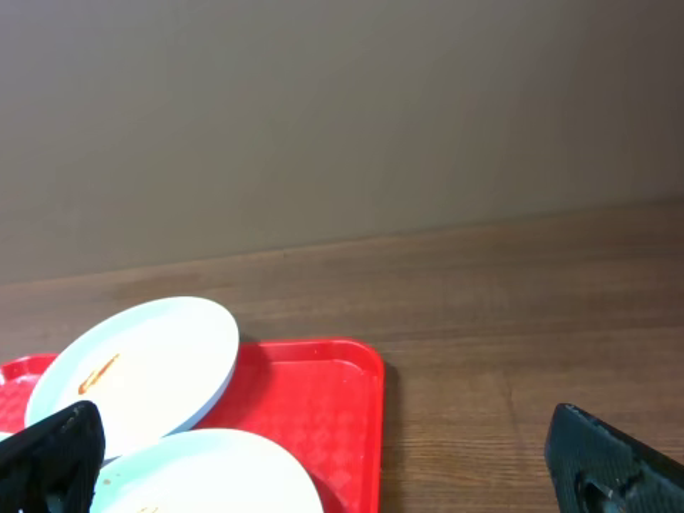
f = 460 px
Query: Which way should the end effector shift to line up with the back plate at column 137, row 372, left or right?
(a) left
(b) right
Result: (a) left
Query: How far forward of the tool tip is the back plate at column 137, row 372, along the tool axis?
(a) 6.3 in
(b) 17.1 in
(c) 3.8 in
(d) 10.4 in
Result: (d) 10.4 in
Query: How far are the pincers' tips from the tray at column 317, row 385?
(a) 11.3 in
(b) 5.7 in
Result: (a) 11.3 in
